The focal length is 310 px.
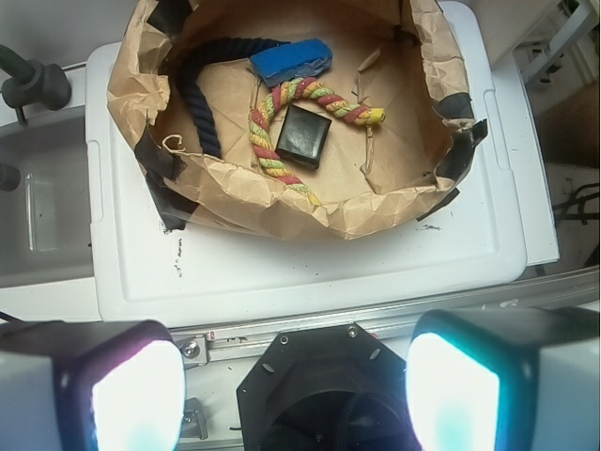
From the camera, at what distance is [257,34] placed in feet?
0.996

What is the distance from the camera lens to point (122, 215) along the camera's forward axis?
292 millimetres

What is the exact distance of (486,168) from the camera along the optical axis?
295mm

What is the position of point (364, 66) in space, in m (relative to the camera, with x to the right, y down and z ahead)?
(0.078, -0.162, 0.299)

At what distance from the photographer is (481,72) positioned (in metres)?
0.303

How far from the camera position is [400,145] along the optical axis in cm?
29.8

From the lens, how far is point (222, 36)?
0.299 m

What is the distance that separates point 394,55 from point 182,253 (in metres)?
0.286

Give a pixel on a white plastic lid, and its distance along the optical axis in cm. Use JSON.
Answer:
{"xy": [310, 268], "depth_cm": 28.6}

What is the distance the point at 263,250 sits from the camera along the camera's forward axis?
0.288 meters

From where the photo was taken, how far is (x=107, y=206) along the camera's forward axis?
0.293 metres

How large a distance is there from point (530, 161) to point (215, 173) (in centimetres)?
31.3

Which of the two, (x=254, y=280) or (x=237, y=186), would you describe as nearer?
(x=237, y=186)

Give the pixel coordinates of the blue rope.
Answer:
(193, 94)

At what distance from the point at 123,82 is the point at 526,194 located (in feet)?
1.212

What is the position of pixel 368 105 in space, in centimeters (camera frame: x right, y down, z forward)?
(8.2, -12.3, 30.3)

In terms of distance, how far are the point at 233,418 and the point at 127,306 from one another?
0.467 feet

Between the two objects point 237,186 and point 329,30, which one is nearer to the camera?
point 237,186
